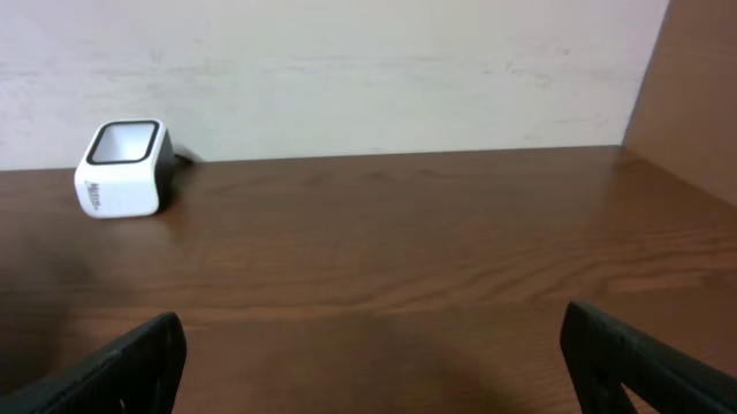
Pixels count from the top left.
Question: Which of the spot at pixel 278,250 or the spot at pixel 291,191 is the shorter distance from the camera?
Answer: spot at pixel 278,250

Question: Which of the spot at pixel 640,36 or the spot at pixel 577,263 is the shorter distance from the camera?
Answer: spot at pixel 577,263

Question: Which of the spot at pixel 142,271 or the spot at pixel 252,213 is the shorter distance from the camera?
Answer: spot at pixel 142,271

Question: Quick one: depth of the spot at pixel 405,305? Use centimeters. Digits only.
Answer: 33.2

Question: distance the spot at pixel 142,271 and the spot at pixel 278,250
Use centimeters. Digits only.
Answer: 13.2

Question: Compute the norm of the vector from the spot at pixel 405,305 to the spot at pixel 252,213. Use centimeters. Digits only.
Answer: 23.0

